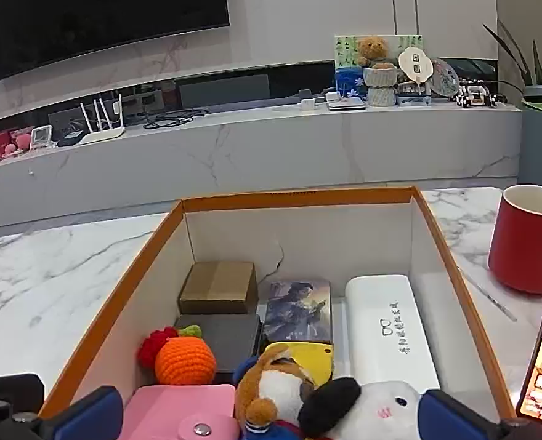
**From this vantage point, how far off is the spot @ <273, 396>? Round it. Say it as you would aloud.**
ten inches

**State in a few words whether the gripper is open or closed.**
The gripper is open.

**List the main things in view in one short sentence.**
A large open box holds plush toys, a crocheted orange item, a pink case, a small brown box, a dark box, a box with a picture on it and a white case, with a mug, a phone, a router and a TV around it.

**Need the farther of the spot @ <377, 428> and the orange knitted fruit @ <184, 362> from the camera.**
the orange knitted fruit

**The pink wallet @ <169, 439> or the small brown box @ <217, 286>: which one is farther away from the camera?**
the small brown box

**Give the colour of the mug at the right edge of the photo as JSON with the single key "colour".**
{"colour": "red"}

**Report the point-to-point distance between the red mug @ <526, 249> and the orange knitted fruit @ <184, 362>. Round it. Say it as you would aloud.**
thirteen inches

